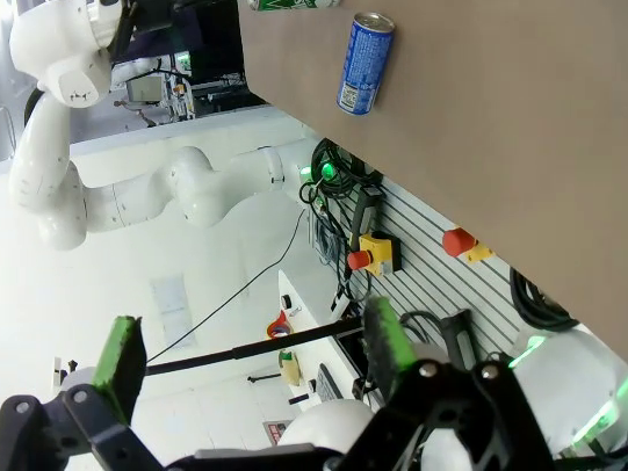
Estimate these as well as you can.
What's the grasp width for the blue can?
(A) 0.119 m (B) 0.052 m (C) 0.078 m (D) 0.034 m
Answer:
B
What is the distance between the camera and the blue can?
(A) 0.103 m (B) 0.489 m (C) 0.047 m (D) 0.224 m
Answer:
B
